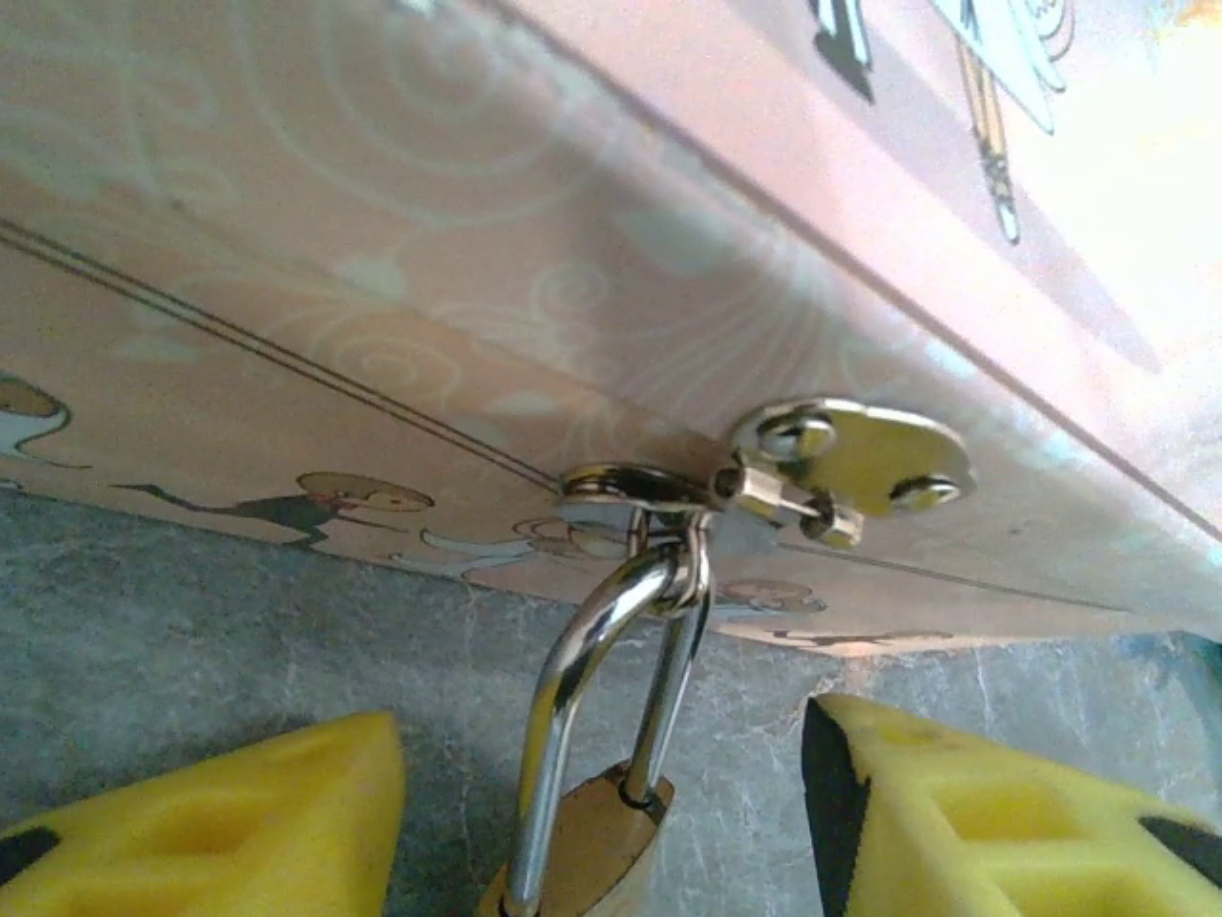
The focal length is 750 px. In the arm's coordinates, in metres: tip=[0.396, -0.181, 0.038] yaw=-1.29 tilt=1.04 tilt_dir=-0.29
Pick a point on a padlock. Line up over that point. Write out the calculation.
Padlock: at (592, 851)
Spot straight below the gripper: (493, 739)
Offset right in the image ≈ 0.000 m
Offset up in the image ≈ -0.014 m
Image right, in the arm's axes = (cos(yaw), sin(yaw)) = (cos(-1.29), sin(-1.29)) = (0.277, -0.961)
Image up, in the arm's axes = (-sin(yaw), cos(yaw)) = (0.961, 0.277)
Move = offset right · image right + offset up · image up = 0.000 · (0.277, -0.961) + (-0.014) · (0.961, 0.277) = (-0.013, -0.004) m
New position = tip + move = (0.396, -0.181) + (-0.013, -0.004) = (0.383, -0.185) m
Distance to move = √((-0.013)² + (-0.004)²) = 0.014 m
Already lined up (within 0.02 m)? 0.014 < 0.02, so yes
